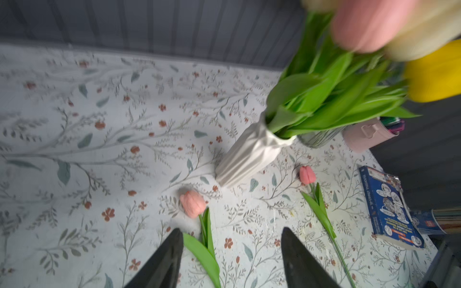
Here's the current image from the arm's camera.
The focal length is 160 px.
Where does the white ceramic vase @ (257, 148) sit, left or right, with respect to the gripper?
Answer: right
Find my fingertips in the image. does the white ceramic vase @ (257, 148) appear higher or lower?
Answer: higher
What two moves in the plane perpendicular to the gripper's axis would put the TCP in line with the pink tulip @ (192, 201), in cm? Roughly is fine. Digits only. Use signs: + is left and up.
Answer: (6, -11)
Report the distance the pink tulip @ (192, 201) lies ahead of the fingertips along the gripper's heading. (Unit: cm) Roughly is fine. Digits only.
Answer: 13
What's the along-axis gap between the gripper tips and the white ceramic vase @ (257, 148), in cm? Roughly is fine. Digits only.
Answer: 12
